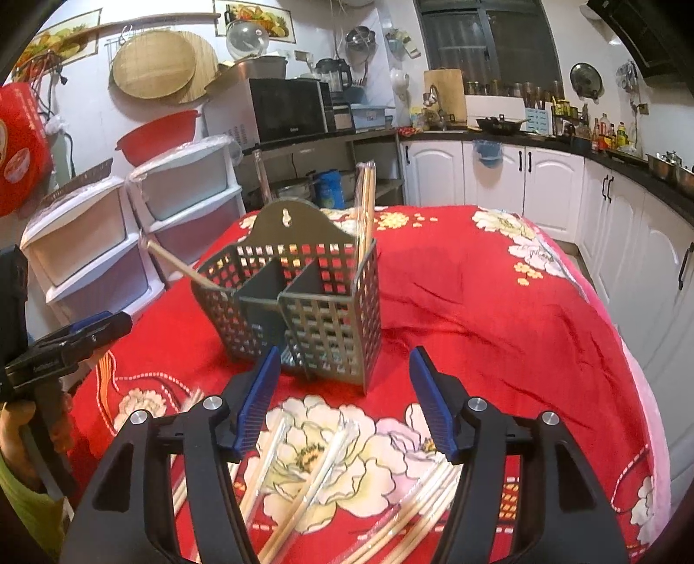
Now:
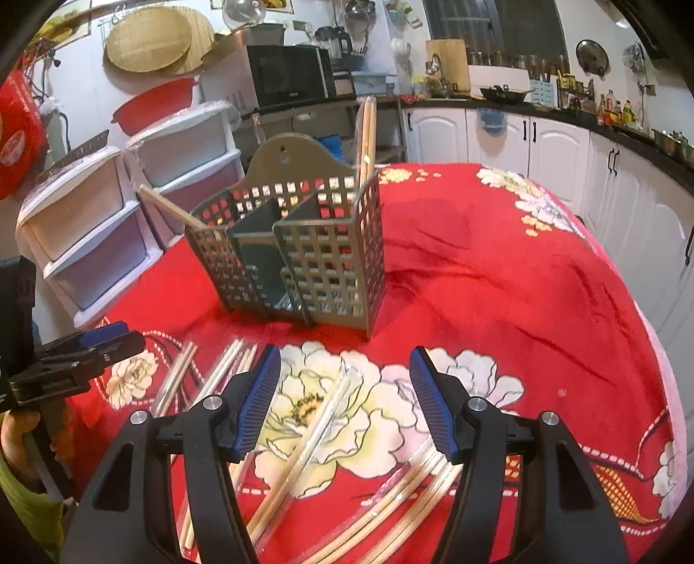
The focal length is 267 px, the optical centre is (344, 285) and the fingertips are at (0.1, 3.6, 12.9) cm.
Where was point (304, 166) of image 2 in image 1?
[306, 232]
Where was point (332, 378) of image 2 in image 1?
[332, 430]
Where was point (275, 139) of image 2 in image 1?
[278, 200]
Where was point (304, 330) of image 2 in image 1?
[305, 385]
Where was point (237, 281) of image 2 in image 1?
[242, 336]
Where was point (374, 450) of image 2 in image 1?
[369, 493]
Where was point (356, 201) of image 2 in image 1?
[355, 278]
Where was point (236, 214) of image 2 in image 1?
[240, 270]
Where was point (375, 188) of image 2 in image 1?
[373, 256]
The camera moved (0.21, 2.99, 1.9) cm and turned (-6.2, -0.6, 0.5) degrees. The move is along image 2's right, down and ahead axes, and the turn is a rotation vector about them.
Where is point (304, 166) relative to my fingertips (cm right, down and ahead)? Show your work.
Match in image 1: (306, 232)
Lens distortion: too large to triangulate
Depth ≈ 22.3 cm
Right of the camera ≈ -3.6 cm
Down from the camera ≈ -10.7 cm
Offset = (right, down, depth) - fingertips = (-3.6, -10.7, 22.3) - (0.1, 3.6, 12.9) = (-3.7, -14.3, 9.4) cm
Between the fingers? no
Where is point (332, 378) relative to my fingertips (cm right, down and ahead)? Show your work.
Match in image 1: (332, 430)
Lens distortion: too large to triangulate
Depth ≈ 20.0 cm
Right of the camera ≈ -1.0 cm
Down from the camera ≈ 7.3 cm
Offset = (right, down, depth) - fingertips = (-1.0, 7.3, 20.0) - (0.1, 3.6, 12.9) = (-1.1, 3.7, 7.1) cm
Between the fingers? no
